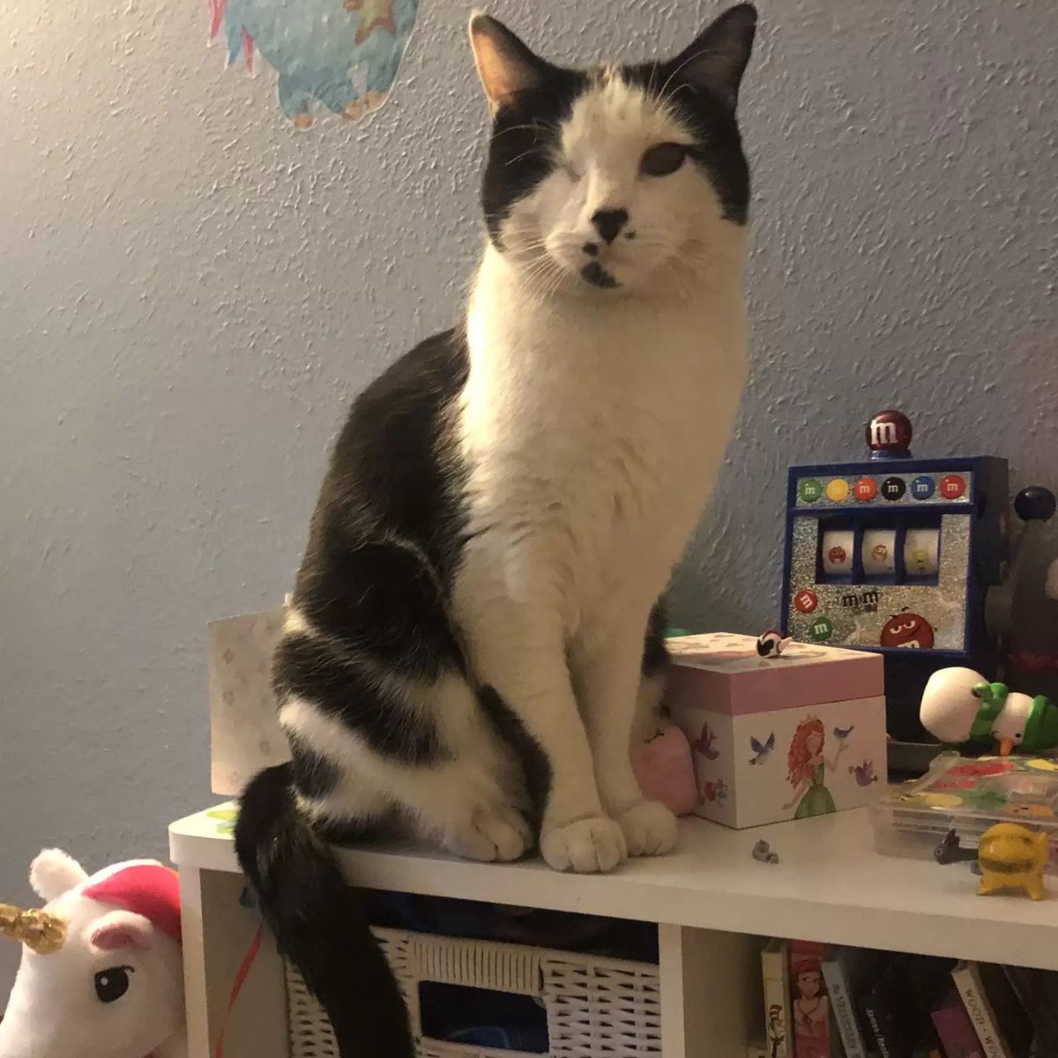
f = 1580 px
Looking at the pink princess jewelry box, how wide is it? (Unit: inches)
4.5 in

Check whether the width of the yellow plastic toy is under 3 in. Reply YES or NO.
YES

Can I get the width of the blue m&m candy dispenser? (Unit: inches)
5.5 in

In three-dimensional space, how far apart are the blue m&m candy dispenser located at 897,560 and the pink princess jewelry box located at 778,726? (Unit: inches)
5.9 in

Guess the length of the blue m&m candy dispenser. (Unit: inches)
8.3 in

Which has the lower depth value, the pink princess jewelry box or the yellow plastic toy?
The yellow plastic toy

